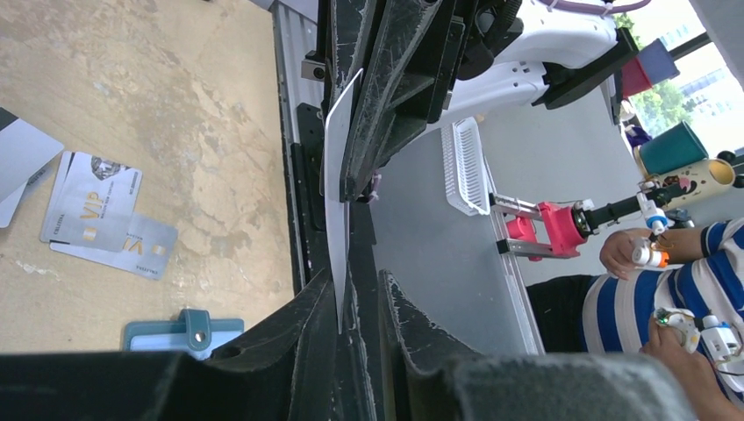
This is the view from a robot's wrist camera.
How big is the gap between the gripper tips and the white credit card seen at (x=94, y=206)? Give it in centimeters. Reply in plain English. 30 centimeters in a straight line.
